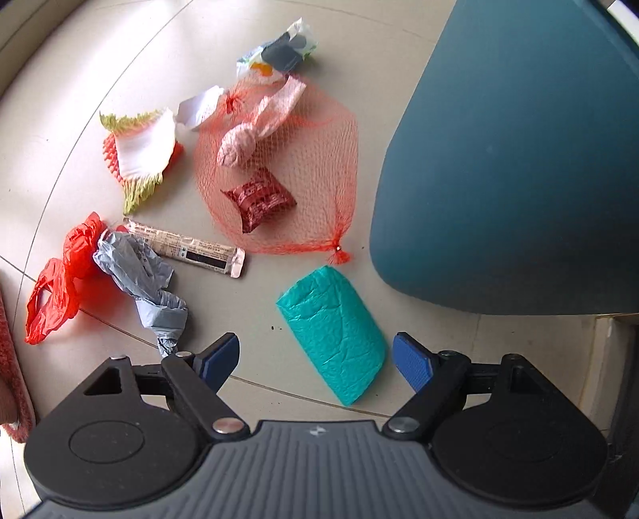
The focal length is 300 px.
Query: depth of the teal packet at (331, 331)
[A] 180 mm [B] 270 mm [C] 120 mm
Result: B
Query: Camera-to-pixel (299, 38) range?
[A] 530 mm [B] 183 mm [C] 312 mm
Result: C
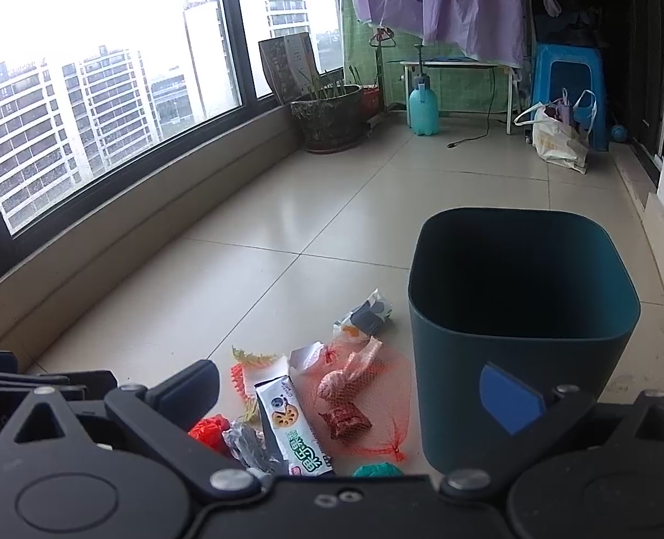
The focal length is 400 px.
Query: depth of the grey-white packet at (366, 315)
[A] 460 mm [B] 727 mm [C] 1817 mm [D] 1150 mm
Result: B
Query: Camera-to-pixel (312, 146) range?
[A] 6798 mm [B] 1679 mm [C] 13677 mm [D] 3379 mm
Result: B
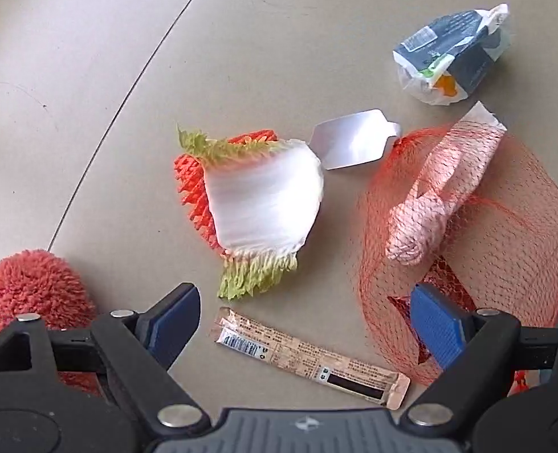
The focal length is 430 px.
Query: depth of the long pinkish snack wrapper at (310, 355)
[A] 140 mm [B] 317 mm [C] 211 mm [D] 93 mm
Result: B
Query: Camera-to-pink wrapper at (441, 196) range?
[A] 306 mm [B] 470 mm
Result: A
